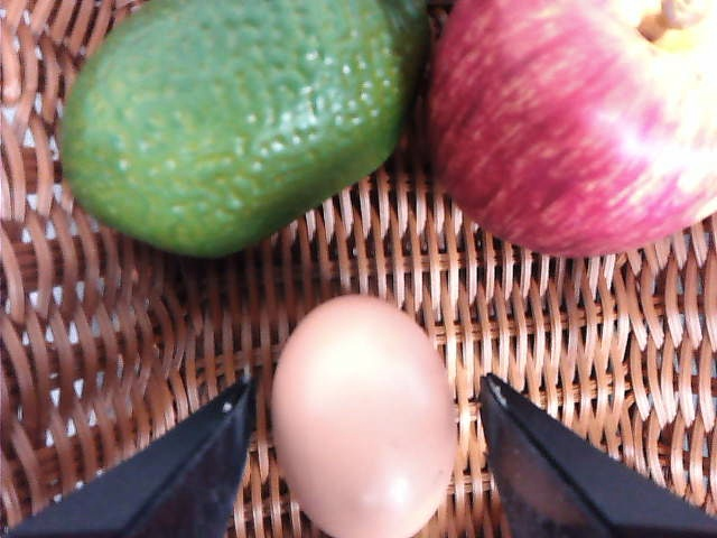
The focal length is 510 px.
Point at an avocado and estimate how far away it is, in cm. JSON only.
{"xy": [235, 117], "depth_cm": 8.9}
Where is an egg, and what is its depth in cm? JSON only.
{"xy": [361, 418], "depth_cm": 10.8}
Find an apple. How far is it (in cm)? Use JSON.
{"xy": [577, 117], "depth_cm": 8.1}
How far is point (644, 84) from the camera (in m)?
0.08
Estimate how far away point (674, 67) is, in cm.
7.8
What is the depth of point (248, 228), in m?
0.10
